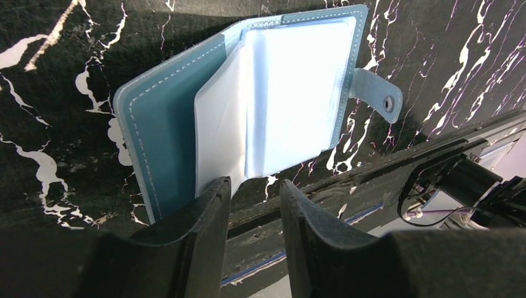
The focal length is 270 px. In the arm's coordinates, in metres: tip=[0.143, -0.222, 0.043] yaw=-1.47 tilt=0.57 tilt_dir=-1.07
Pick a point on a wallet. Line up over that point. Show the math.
Wallet: at (231, 112)
Going straight down, the gripper lands at: (236, 162)
Gap right in the image: about -0.001 m
Gap up in the image: about 0.035 m
Image right, in the arm's axes = (cos(yaw), sin(yaw)) = (cos(-1.47), sin(-1.47)) = (0.101, -0.995)
Image up, in the arm's axes = (-sin(yaw), cos(yaw)) = (0.995, 0.101)
Move = gap right * image right + gap up * image up = -0.001 * (0.101, -0.995) + 0.035 * (0.995, 0.101) = (0.035, 0.005) m
New position = tip + move = (0.143, -0.222) + (0.035, 0.005) = (0.178, -0.217) m
Length of the move = sqrt(0.035^2 + 0.005^2) = 0.035 m
Lined up before moving (within 0.02 m)? 0.035 >= 0.02, so no
